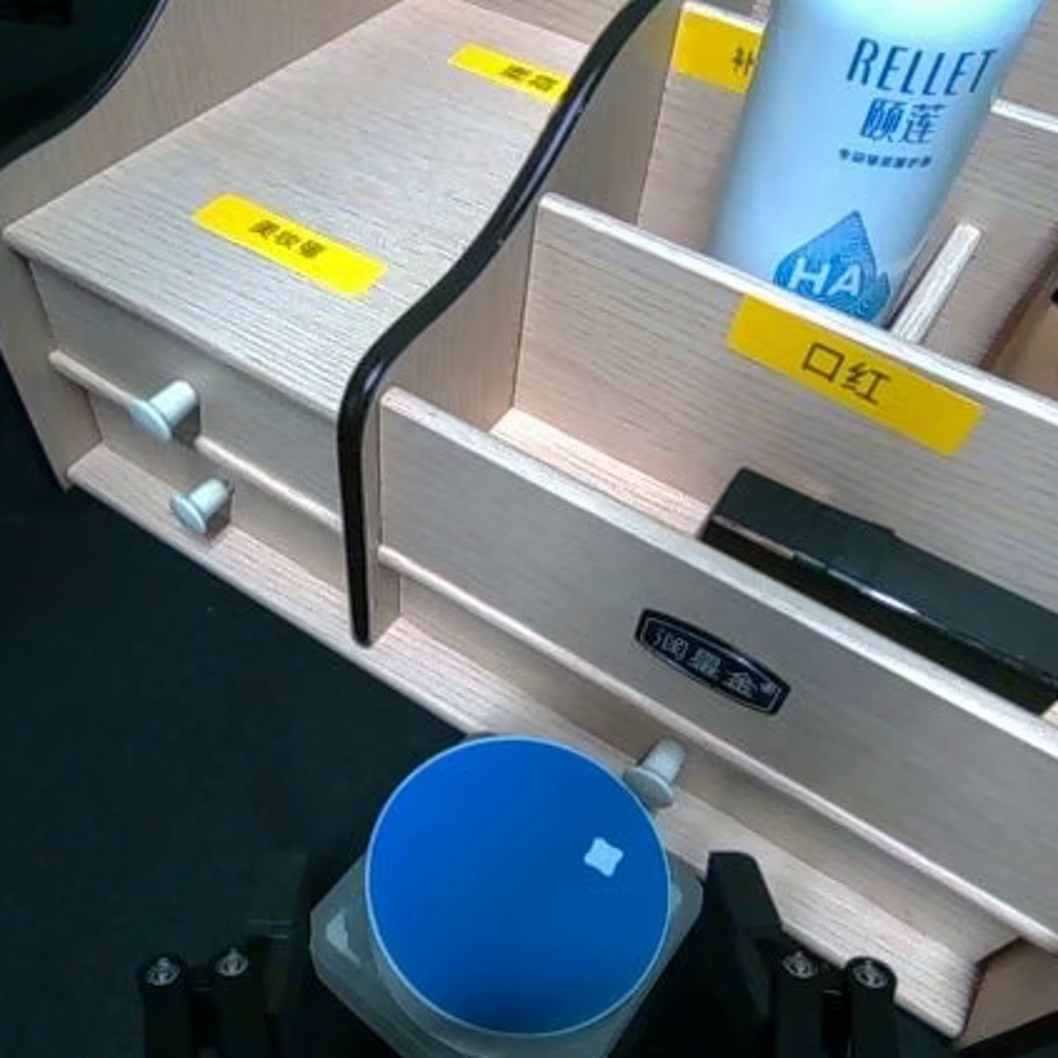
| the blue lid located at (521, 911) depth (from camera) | 16.6cm |
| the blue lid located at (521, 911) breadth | 5.1cm |
